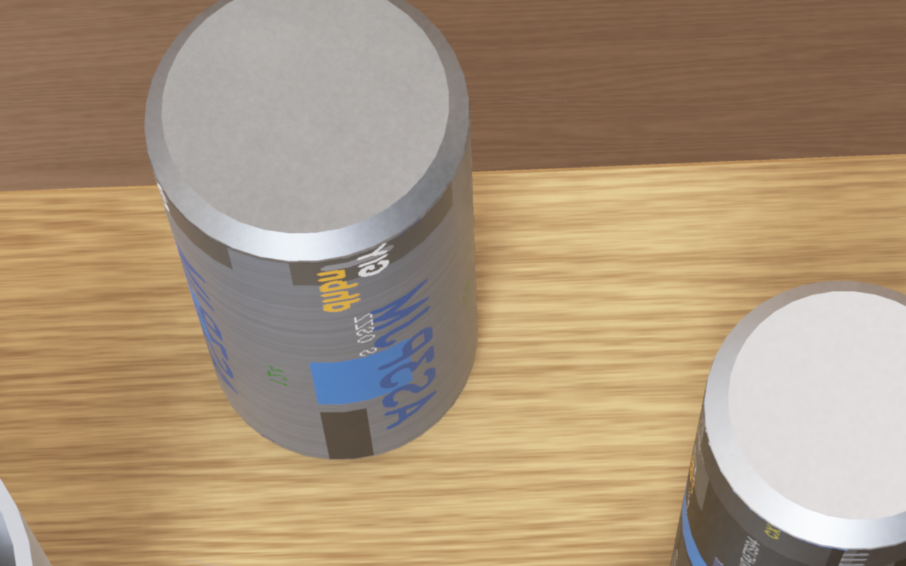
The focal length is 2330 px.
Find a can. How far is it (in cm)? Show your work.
Location: (323, 215)
Edge pixels: (172, 234), (473, 223)
Apparent size = √((473 − 172)² + (234 − 223)²) = 301 px
Real size ≈ 6.5 cm
Depth = focal length × real size ÷ apparent size = 2330 × 6.5 ÷ 301 = 50.3 cm
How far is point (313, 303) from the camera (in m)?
0.478
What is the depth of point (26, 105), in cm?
134.7
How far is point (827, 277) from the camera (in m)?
0.584
